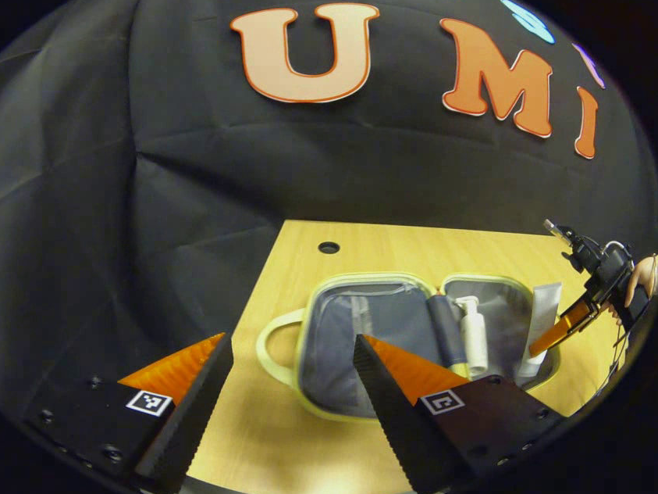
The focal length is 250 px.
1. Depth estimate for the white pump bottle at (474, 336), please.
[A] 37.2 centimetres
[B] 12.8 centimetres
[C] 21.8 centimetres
A
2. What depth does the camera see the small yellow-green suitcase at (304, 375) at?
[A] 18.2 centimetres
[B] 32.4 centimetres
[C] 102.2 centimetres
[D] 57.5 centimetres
B
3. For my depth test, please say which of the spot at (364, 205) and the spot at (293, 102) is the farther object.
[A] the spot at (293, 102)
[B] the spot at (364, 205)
B
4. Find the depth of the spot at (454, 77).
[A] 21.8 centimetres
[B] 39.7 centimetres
B
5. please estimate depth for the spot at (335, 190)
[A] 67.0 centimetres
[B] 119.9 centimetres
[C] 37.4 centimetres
A
